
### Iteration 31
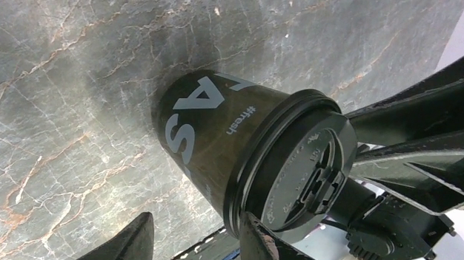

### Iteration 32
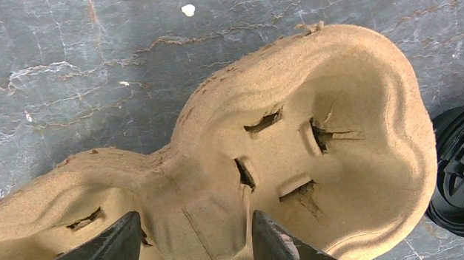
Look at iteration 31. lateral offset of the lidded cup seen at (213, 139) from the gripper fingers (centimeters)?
1.0 cm right
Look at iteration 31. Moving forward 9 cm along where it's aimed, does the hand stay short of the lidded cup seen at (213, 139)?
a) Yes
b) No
b
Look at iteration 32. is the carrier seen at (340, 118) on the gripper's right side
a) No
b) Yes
b
